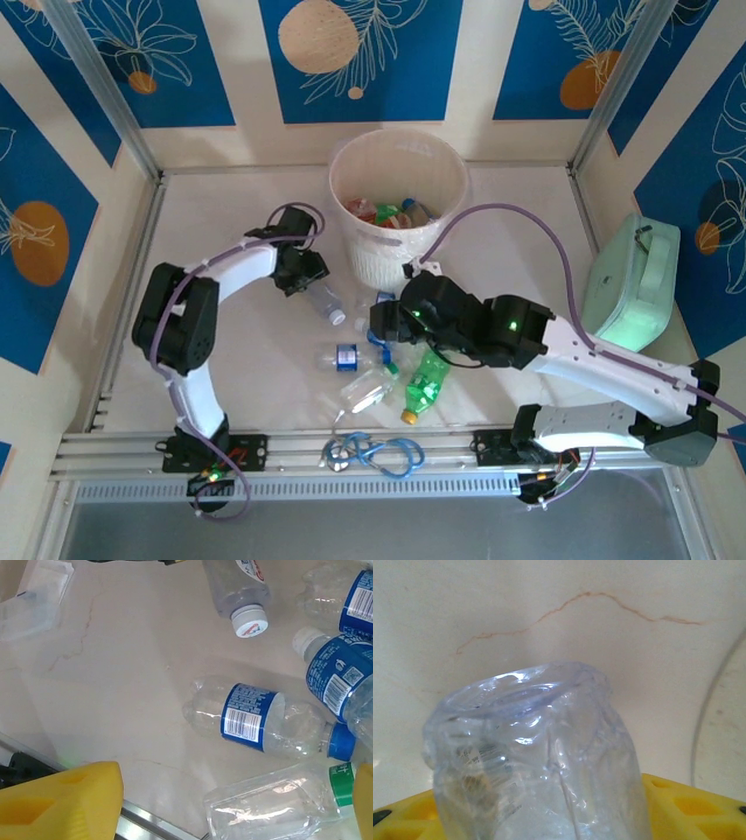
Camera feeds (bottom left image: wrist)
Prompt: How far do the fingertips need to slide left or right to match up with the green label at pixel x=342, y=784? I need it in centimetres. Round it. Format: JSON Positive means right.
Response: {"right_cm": 8}

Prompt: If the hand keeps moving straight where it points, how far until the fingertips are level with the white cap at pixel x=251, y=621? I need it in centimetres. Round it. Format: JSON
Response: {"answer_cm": 23}

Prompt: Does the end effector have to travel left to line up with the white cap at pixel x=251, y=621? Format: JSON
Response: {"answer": false}

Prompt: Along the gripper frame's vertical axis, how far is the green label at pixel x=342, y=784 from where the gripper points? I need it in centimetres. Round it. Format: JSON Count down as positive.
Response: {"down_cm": 13}

